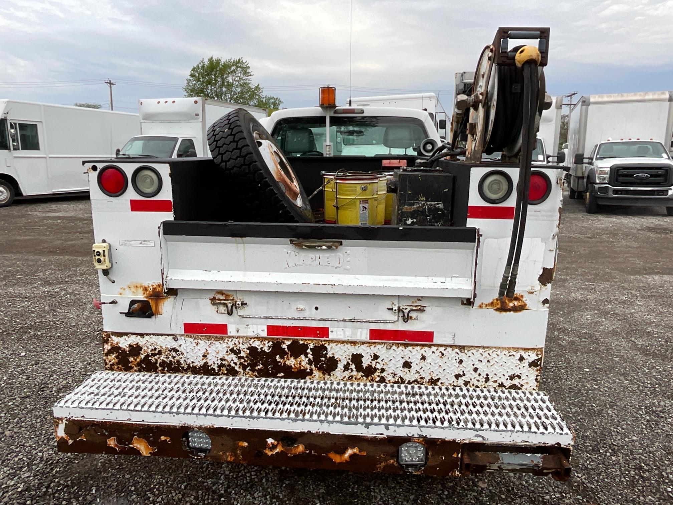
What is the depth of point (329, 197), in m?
2.928
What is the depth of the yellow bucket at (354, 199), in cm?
274.0
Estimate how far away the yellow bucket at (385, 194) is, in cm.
320.7
